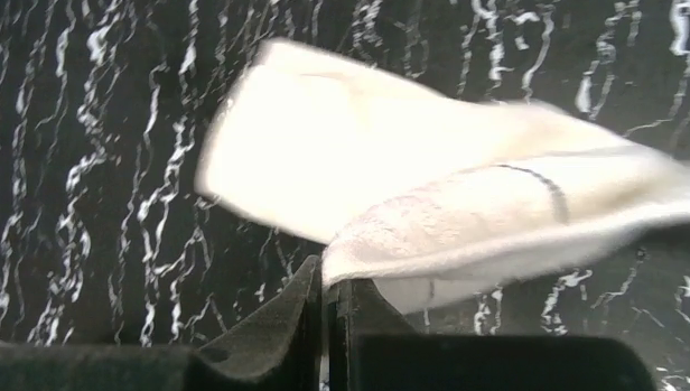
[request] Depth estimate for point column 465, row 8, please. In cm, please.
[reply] 40.0 centimetres.
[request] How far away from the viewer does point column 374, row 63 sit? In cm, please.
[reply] 42.6 centimetres.
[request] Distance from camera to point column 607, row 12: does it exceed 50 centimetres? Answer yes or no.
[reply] No.
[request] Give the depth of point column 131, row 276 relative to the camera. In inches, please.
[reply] 20.2 inches.
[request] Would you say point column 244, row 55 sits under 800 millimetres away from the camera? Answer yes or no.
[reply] Yes.
